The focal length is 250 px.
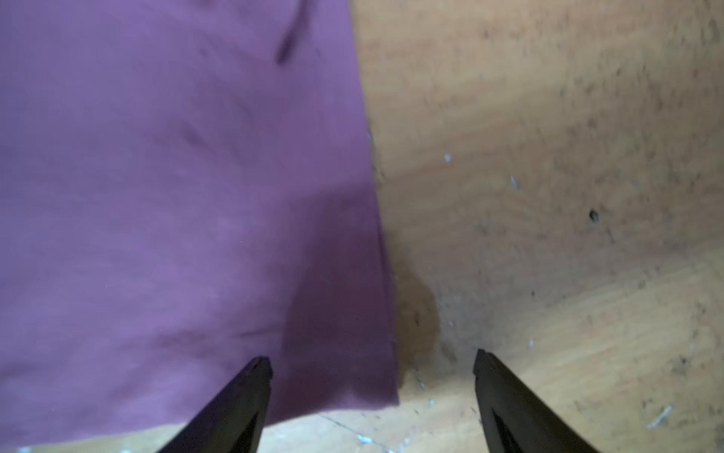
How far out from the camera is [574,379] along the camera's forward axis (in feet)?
0.42

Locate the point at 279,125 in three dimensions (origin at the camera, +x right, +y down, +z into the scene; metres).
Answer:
(-0.037, -0.041, 0.112)

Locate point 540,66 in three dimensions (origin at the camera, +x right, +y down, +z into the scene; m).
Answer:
(0.089, -0.075, 0.128)

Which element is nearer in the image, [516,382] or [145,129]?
[516,382]

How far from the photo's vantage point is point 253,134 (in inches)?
4.33

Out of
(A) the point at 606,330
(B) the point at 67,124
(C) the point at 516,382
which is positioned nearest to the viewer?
(C) the point at 516,382

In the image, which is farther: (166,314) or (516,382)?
(166,314)

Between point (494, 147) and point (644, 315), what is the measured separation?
0.11 m

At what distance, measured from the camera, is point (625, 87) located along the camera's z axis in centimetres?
13.3

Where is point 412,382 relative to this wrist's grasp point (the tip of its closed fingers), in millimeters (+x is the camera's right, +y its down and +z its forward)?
(22, 18, 24)

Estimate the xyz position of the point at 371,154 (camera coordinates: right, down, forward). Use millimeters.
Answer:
(3, -30, 118)

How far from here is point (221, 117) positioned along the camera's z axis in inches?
4.27

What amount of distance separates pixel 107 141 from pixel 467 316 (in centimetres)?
17.2

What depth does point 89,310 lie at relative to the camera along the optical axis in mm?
101

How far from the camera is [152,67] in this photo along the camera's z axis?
105 mm

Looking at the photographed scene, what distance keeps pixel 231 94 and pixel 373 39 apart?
0.224 feet

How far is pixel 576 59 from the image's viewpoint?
13.0 centimetres

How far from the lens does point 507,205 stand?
12.5 centimetres

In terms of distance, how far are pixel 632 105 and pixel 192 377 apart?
0.25m

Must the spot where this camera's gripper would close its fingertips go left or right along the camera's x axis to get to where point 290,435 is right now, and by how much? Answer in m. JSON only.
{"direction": "left", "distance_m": 0.034}

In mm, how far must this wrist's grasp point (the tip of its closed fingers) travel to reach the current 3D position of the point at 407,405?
41

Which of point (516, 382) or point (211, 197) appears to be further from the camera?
point (211, 197)

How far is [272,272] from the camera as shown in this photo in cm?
11.1

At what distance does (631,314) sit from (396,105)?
0.16 m

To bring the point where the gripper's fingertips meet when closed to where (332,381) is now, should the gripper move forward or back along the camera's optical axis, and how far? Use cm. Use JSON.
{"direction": "forward", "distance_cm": 1.9}

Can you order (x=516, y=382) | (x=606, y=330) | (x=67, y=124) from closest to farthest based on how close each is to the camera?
1. (x=516, y=382)
2. (x=67, y=124)
3. (x=606, y=330)

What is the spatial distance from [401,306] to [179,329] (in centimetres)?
9.6
